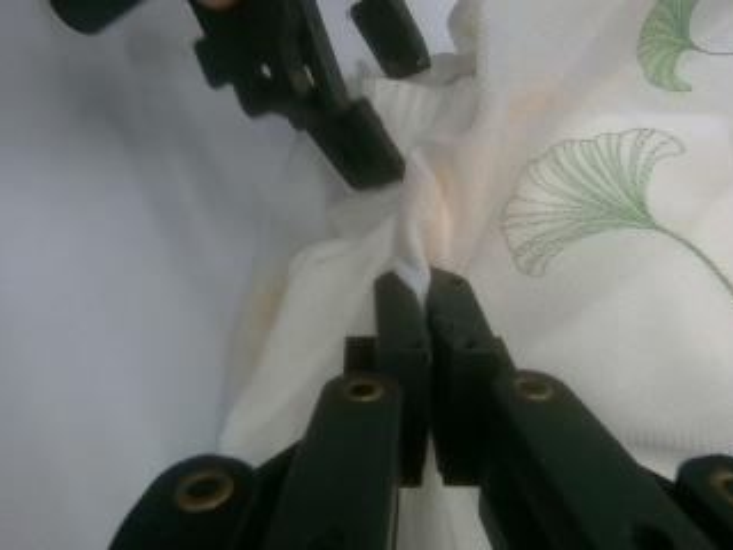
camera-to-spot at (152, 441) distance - 19 cm
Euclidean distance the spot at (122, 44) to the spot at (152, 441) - 19 cm
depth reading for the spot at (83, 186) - 21 cm
